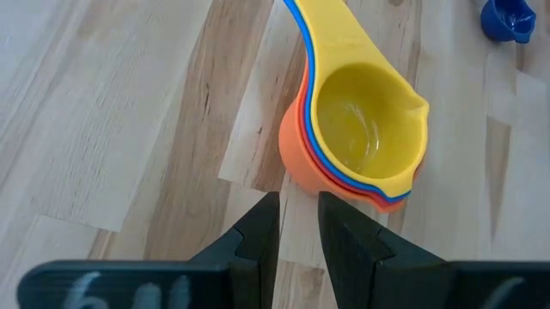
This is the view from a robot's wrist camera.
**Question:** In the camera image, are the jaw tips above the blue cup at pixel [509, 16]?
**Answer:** no

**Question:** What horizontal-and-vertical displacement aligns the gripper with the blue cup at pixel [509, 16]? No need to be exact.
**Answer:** right: 23 cm and up: 9 cm

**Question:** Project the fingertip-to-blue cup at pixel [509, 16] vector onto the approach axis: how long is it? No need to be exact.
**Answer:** 22 cm

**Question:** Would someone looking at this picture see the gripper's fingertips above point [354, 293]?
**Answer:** yes

